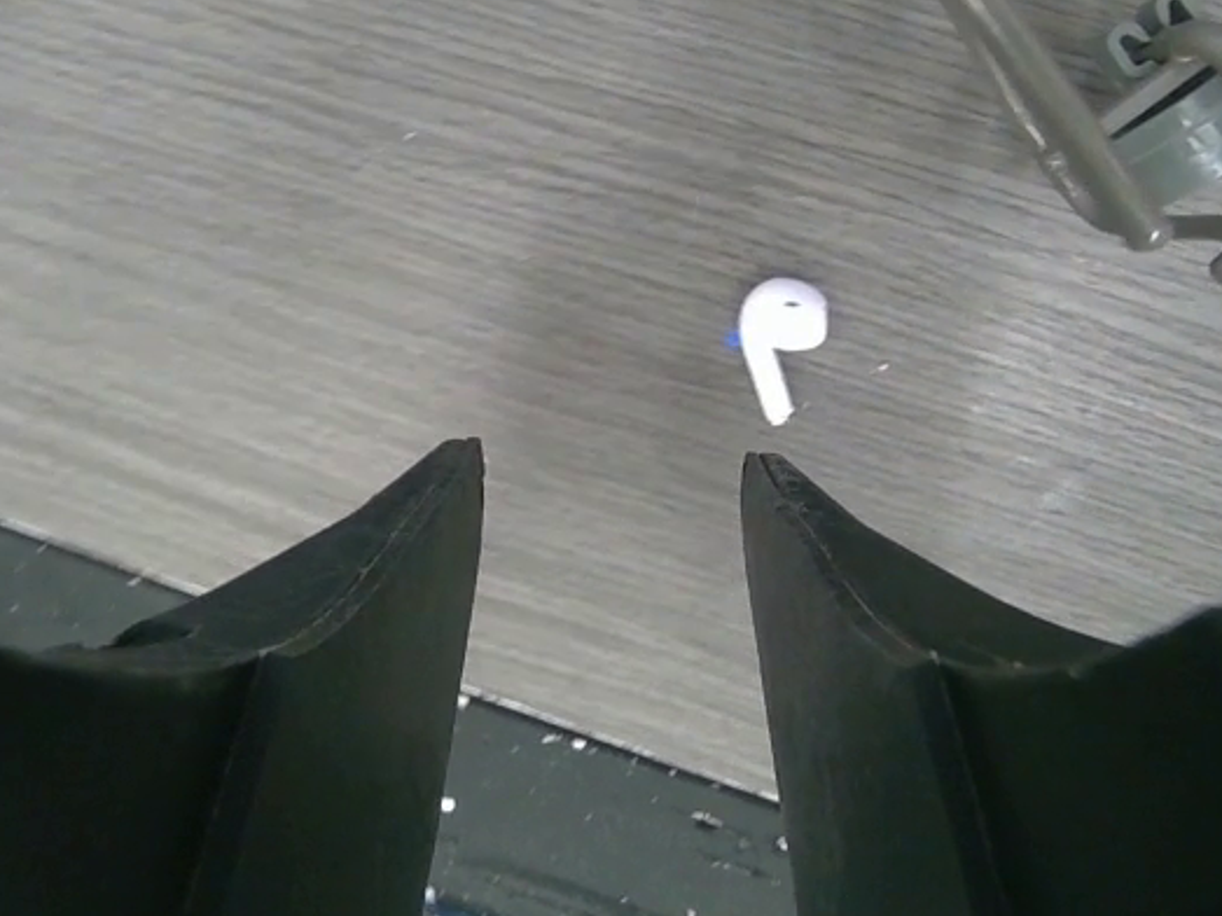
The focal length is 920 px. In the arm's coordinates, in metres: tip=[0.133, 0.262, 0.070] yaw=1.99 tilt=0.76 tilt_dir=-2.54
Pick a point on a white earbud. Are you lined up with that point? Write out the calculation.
White earbud: at (786, 311)
Spot straight below the gripper: (654, 416)
Error right in the picture ≈ 0.028 m
Error up in the picture ≈ 0.025 m
Picture right, in the arm's axes = (cos(yaw), sin(yaw)) = (cos(1.99), sin(1.99)) = (-0.407, 0.913)
Picture up, in the arm's axes = (-sin(yaw), cos(yaw)) = (-0.913, -0.407)
Move = error right × picture right + error up × picture up = 0.028 × (-0.407, 0.913) + 0.025 × (-0.913, -0.407) = (-0.034, 0.015) m
New position = tip + move = (0.133, 0.262) + (-0.034, 0.015) = (0.099, 0.277) m
Length of the move = √((-0.034)² + 0.015²) = 0.037 m
Lined up (within 0.02 m)? 0.037 ≥ 0.02, so no
